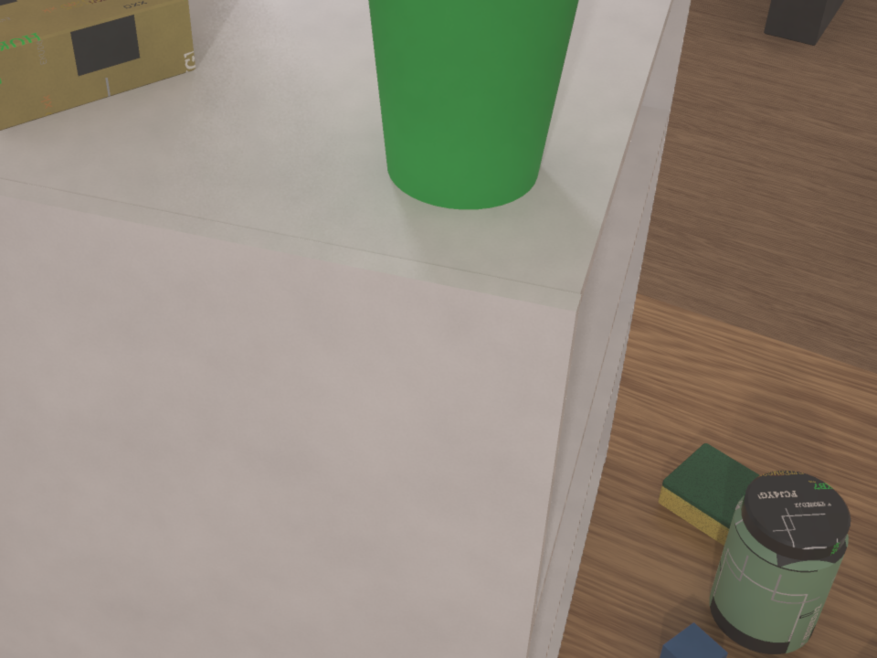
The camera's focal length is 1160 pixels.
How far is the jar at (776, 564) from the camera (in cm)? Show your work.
True span ≈ 13.1 cm
Edge pixels: (744, 646), (811, 476)
Apparent span = √((811 - 744)² + (646 - 476)²) = 183 px
Depth = focal length × true span / apparent span = 1160 × 13.1 / 183 = 83.0 cm
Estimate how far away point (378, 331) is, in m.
0.353
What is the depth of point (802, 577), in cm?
76.1
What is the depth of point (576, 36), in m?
0.465
